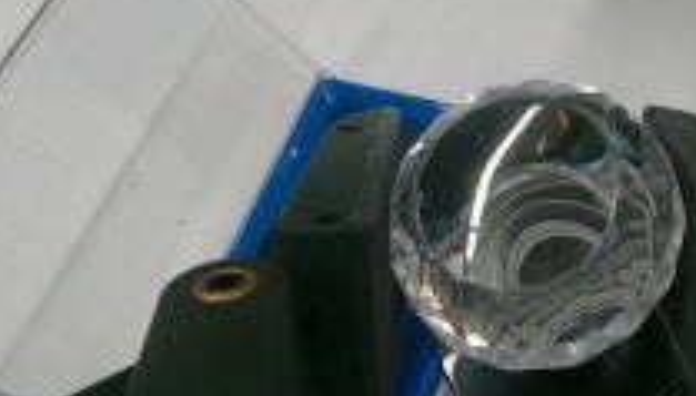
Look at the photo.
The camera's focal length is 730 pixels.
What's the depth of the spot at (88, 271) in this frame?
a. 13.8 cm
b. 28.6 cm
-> b
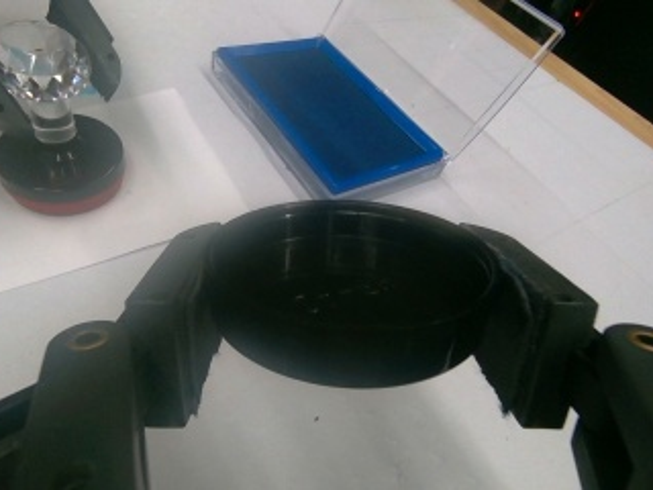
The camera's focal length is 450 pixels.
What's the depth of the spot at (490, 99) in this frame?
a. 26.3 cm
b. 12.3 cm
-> a
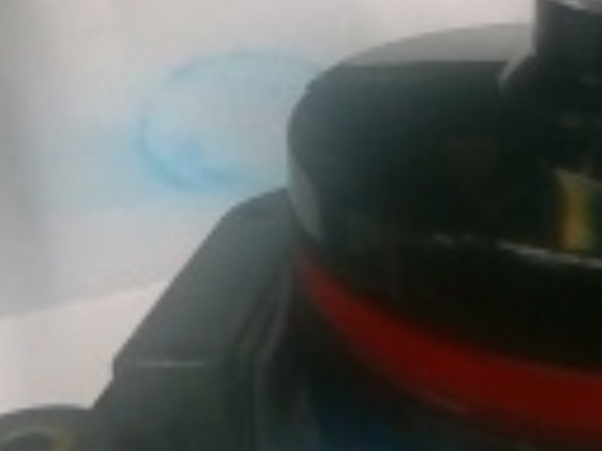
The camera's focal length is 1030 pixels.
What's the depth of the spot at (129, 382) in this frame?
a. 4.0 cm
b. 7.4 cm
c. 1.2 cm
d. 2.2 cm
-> b
